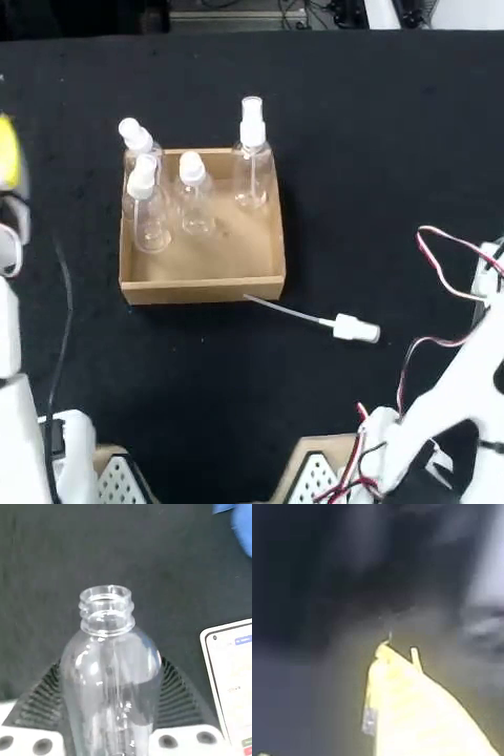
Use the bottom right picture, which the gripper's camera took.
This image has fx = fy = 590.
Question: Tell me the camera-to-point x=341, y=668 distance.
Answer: 56.0 centimeters

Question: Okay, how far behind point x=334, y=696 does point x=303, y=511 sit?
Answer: 14.9 centimeters

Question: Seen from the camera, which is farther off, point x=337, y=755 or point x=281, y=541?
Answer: point x=281, y=541

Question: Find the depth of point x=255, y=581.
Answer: 68.4 centimeters

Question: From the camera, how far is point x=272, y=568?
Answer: 68.6 centimeters

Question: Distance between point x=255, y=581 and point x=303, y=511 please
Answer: 10.1 centimeters

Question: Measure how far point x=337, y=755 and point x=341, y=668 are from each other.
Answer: 10.8 centimeters

